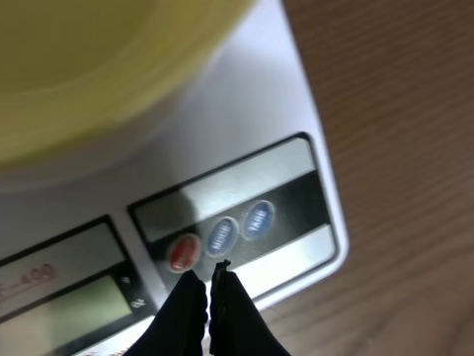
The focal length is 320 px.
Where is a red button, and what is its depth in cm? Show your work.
Position in the image: (185, 248)
Edges: (169, 253), (199, 253)
Apparent span = 199 − 169 = 30 px
Actual span ≈ 1.1 cm
Distance from the camera = focal length × actual span / apparent span = 320 × 1.1 / 30 = 11.7 cm
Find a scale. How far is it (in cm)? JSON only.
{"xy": [38, 271], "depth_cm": 10.0}
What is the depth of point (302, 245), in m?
0.123
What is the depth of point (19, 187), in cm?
9.4
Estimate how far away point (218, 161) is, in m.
0.108
